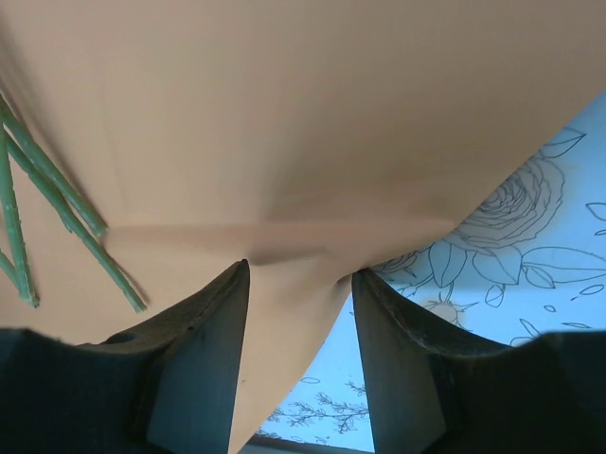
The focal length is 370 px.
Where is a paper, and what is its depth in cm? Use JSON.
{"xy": [310, 139], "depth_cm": 12.8}
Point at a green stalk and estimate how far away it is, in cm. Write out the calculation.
Location: (49, 191)
Opposite edges: (6, 138), (143, 310)
Apparent size = √((143 − 6)² + (310 − 138)²) = 220 px
True size ≈ 10.9 cm
Depth = focal length × true size ÷ apparent size = 370 × 10.9 ÷ 220 = 18.3 cm
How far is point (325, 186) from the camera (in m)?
0.135
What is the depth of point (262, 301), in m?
0.177
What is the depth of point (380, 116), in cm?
11.6
